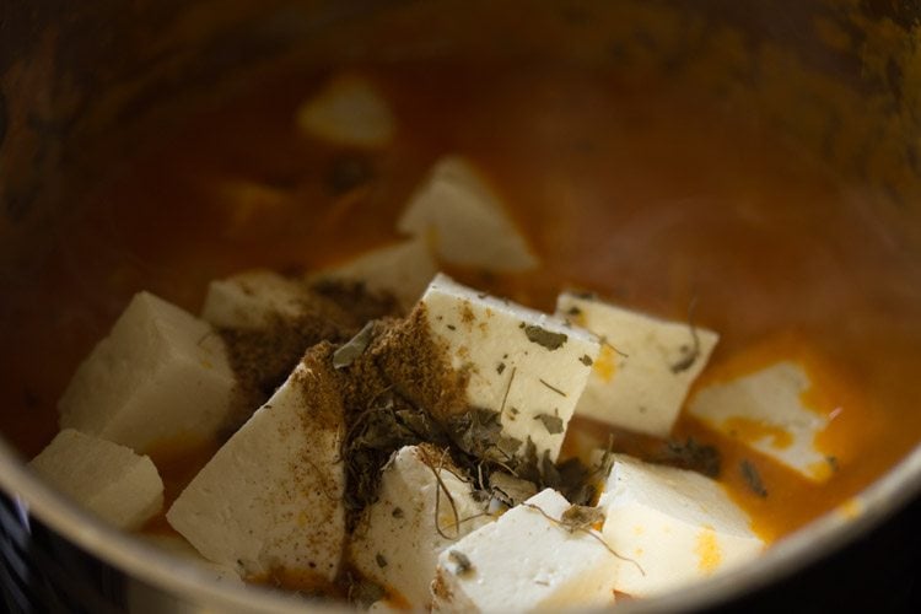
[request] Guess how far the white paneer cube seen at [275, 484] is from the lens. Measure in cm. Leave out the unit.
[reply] 24
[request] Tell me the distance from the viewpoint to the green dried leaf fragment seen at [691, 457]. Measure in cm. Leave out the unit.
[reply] 26
